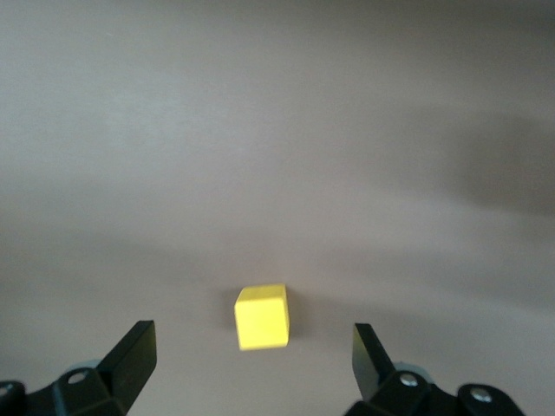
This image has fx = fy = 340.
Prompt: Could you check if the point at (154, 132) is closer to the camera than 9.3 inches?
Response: No

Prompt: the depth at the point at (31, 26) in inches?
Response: 14.9 inches

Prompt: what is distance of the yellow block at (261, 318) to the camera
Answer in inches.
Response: 13.3 inches

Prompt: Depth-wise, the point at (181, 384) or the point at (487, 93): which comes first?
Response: The point at (487, 93)

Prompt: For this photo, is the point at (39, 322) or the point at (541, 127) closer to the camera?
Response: The point at (541, 127)

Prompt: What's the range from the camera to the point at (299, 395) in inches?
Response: 15.4 inches

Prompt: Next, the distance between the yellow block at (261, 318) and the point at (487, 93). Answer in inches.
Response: 13.1 inches

